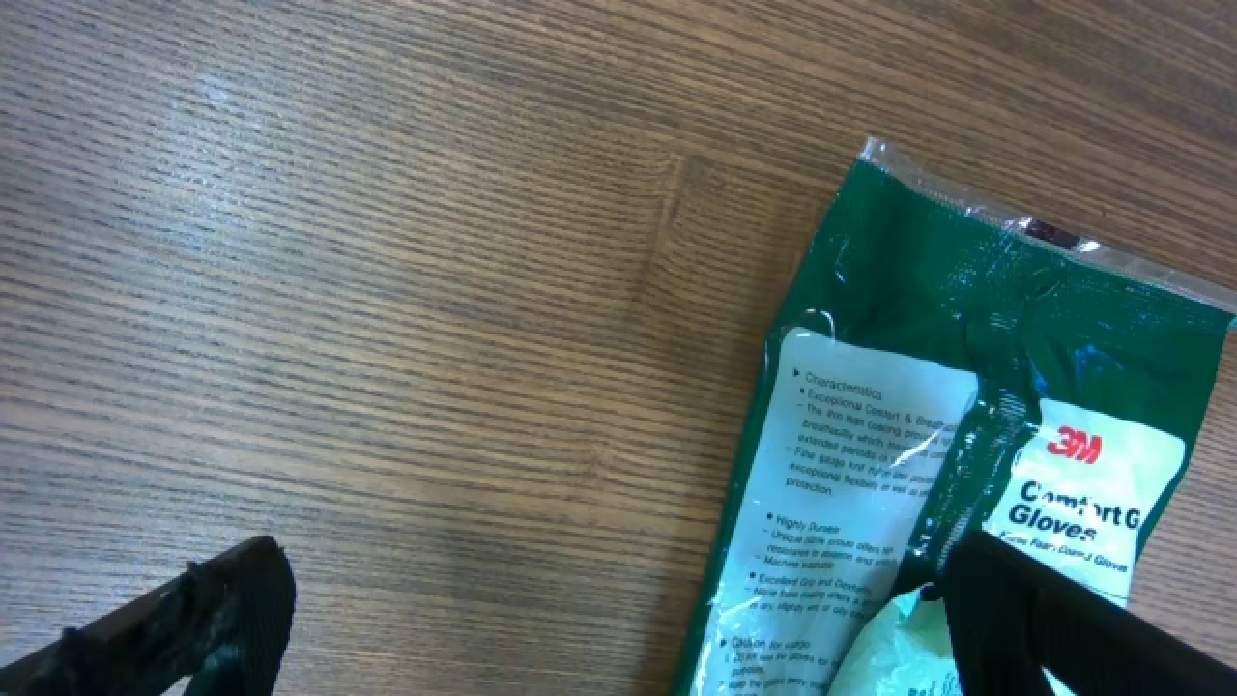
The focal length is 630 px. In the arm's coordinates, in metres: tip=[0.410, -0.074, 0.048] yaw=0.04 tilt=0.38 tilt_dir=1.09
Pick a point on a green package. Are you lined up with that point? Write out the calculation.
Green package: pixel (986, 383)
Spot straight below the gripper: (568, 460)
Offset right in the image ~ 0.104 m
Offset up in the image ~ 0.019 m
Image right, in the arm's axes = (cos(yaw), sin(yaw)) = (cos(0.04), sin(0.04)) = (0.999, 0.040)
Image up, in the arm's axes = (-sin(yaw), cos(yaw)) = (-0.040, 0.999)
Move = offset right * image right + offset up * image up = 0.104 * (0.999, 0.040) + 0.019 * (-0.040, 0.999) = (0.103, 0.023) m
Goal = tip + move = (0.410, -0.074) + (0.103, 0.023) = (0.513, -0.051) m
Distance to move = sqrt(0.103**2 + 0.023**2) = 0.106 m
Lined up (within 0.02 m)? 0.106 >= 0.02, so no
